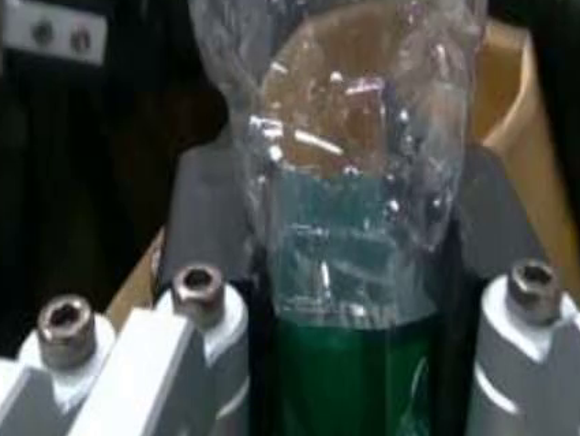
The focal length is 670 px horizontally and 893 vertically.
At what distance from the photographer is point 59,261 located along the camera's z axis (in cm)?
21.6

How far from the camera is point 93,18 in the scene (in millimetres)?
184

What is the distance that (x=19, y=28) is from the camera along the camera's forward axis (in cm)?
17.5

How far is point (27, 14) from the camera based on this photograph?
175 mm

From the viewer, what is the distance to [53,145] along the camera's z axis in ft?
0.67

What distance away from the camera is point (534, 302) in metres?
0.09

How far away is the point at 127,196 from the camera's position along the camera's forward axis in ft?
0.73

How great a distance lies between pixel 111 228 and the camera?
0.22 m
